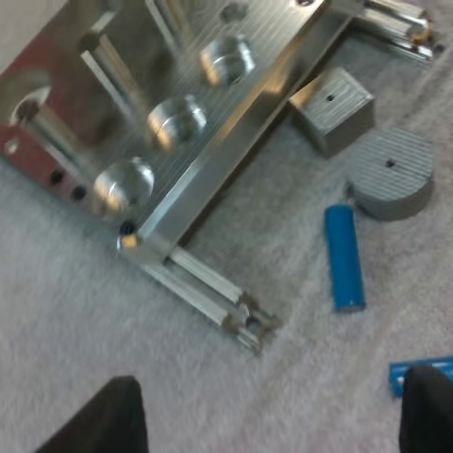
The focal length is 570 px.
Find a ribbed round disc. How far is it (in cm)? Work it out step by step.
Pixel: (392, 160)
Opposite edges: (391, 128), (391, 220)
Size in the image = 220 - 128 = 92 px
Actual size ≈ 5.6 cm
Distance = focal length · actual size / size in the image = 570 · 5.6 / 92 = 34.7 cm
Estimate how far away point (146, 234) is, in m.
0.338
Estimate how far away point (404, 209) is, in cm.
34.3
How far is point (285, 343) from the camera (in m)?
0.344
